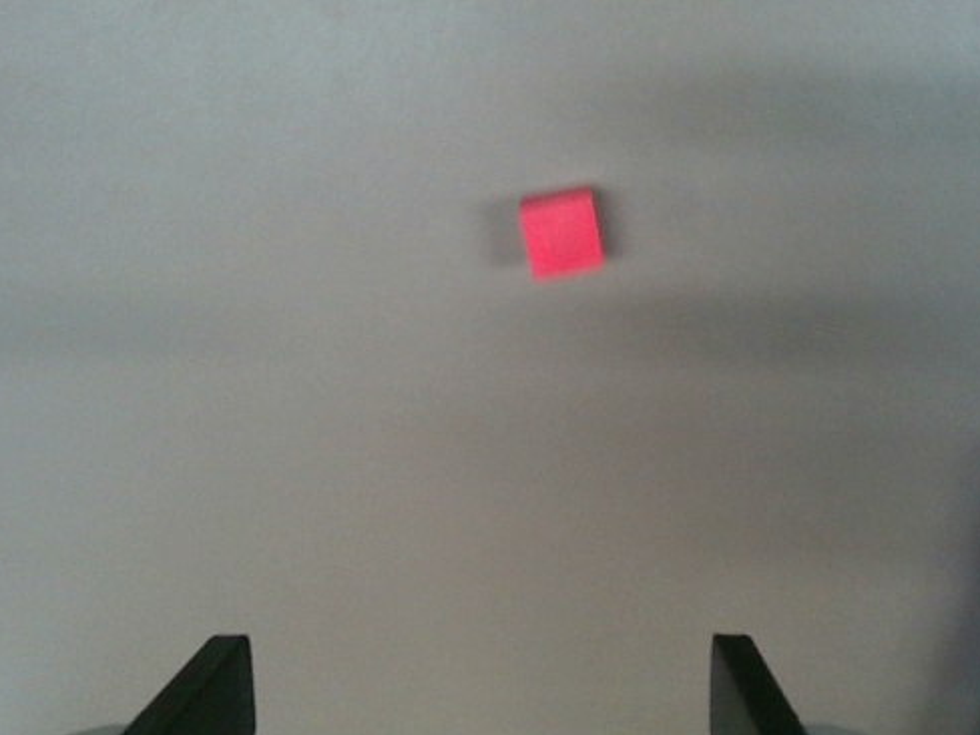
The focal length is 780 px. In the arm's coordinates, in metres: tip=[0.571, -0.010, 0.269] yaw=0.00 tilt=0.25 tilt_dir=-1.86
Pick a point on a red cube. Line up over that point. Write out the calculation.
Red cube: at (561, 233)
Going straight down, the gripper lands at: (547, 348)
Offset right in the image ≈ 0.008 m
Offset up in the image ≈ 0.064 m
Image right, in the arm's axes = (cos(yaw), sin(yaw)) = (cos(0.00), sin(0.00)) = (1.000, 0.000)
Image up, in the arm's axes = (-sin(yaw), cos(yaw)) = (0.000, 1.000)
Move = offset right · image right + offset up · image up = 0.008 · (1.000, 0.000) + 0.064 · (0.000, 1.000) = (0.008, 0.064) m
Target = tip + move = (0.571, -0.010) + (0.008, 0.064) = (0.579, 0.054) m
Distance to move = √(0.008² + 0.064²) = 0.064 m
Lined up already (within 0.02 m)? 0.064 ≥ 0.02, so no
